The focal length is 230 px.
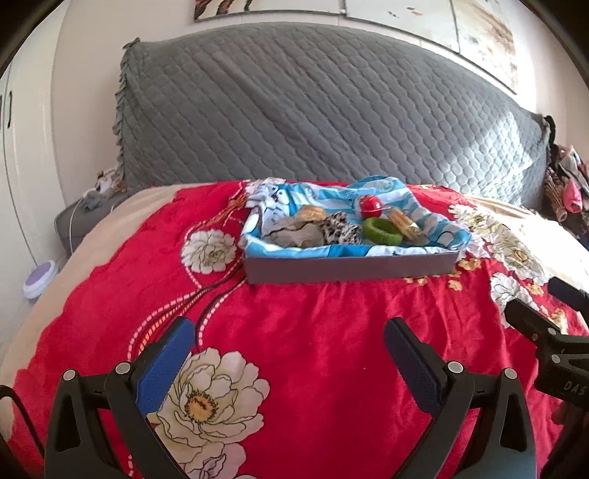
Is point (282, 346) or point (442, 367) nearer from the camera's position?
point (442, 367)

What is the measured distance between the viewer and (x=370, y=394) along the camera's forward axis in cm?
15.3

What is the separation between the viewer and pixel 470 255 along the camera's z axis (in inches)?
11.32

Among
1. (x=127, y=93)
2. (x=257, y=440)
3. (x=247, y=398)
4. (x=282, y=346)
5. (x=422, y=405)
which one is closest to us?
(x=422, y=405)

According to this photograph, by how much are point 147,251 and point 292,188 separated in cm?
28.9

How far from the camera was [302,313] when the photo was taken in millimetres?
237

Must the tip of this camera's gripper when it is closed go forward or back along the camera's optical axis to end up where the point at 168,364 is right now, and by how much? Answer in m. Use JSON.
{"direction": "back", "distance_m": 0.054}

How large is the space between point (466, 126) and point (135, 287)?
105.2 centimetres

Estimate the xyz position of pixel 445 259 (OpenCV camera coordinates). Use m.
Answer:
(0.214, 0.010, 0.263)

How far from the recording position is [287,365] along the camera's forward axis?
0.613 feet

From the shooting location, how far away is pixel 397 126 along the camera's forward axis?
58.5 cm

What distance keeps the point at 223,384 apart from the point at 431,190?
25.71 inches

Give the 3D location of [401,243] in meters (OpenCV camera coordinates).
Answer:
(0.175, -0.014, 0.331)

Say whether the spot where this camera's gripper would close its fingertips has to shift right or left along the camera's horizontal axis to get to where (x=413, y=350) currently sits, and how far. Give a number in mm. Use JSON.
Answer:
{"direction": "right", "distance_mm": 52}

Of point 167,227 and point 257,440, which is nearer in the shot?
point 257,440

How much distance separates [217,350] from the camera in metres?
0.198

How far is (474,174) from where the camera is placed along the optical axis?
0.637m

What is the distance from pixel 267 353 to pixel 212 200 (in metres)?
0.374

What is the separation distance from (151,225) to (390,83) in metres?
0.766

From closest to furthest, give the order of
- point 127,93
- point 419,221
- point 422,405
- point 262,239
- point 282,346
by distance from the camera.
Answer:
point 422,405 < point 282,346 < point 262,239 < point 419,221 < point 127,93

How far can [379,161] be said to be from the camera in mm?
633

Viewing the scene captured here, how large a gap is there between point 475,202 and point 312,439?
789 millimetres

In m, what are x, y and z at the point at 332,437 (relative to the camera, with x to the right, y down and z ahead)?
(0.031, 0.138, 0.126)

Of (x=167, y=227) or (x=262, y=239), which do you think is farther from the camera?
(x=167, y=227)

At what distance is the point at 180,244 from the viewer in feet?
1.040

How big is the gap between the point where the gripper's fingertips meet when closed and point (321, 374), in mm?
88

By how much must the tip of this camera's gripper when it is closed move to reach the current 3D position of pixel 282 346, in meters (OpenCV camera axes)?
(-0.007, 0.055, 0.075)
